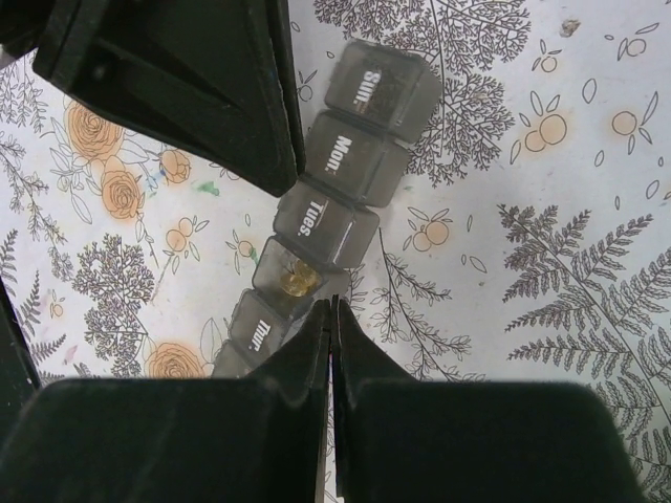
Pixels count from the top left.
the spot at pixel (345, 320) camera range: 120 millimeters.
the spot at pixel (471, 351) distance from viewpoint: 181 millimeters.
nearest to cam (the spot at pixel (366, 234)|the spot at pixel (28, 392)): The spot at pixel (366, 234).
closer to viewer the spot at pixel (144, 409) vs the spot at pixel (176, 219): The spot at pixel (144, 409).
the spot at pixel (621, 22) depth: 148 millimeters.
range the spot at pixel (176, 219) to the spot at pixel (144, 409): 200 millimeters.
